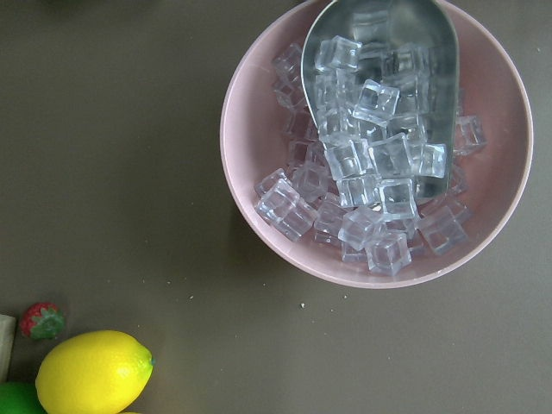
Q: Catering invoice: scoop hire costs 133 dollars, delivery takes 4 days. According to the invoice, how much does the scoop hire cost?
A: The scoop hire costs 133 dollars.
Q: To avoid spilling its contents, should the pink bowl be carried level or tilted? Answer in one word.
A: Level
Q: Is the surface at <130, 202> nearer than 500 millimetres to the camera or not? True or false?
A: true
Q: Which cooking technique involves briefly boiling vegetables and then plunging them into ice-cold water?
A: That technique is called blanching.
Q: Looking at this photo, what's the depth of the pink ice bowl located at <259, 95>?
A: Approximately 302 millimetres.
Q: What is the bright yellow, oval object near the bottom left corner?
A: It is a lemon, or a realistic imitation of one.
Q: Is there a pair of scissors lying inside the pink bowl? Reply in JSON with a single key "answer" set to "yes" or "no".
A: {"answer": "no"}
